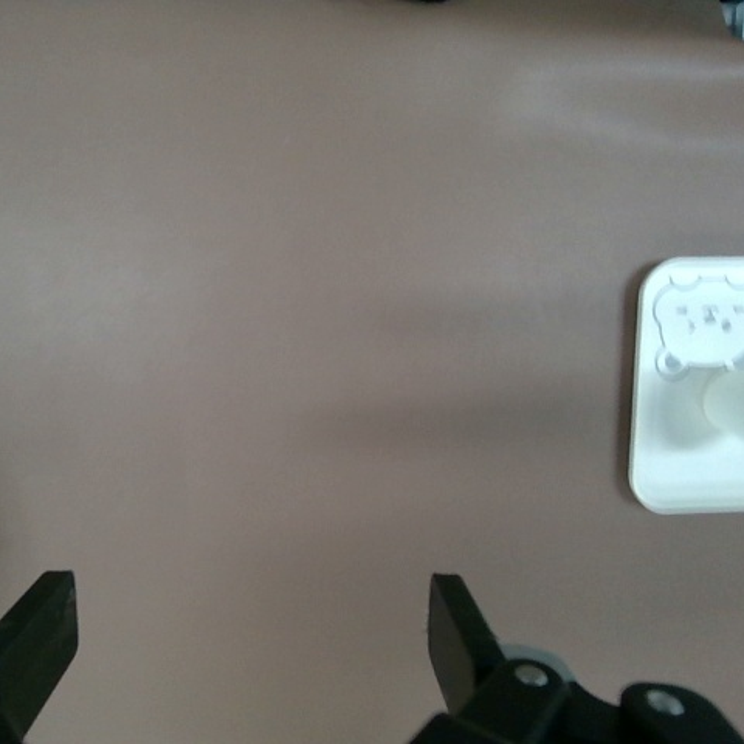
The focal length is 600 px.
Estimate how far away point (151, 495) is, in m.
0.524
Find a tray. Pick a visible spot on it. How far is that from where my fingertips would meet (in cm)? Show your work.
Where the fingertips would meet: pixel (252, 605), depth ≈ 16.4 cm
Tray: pixel (688, 464), depth ≈ 53.7 cm
Forward = object depth − fingertip depth = 53.7 − 16.4 = 37.3 cm
Right of the fingertips ≈ 37.0 cm
Down from the fingertips ≈ 1.5 cm
Distance = √(forward² + right² + down²) = √(37.3² + 37.0² + 1.5²) = 52.6 cm
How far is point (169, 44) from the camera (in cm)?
48.3
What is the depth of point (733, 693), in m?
0.566
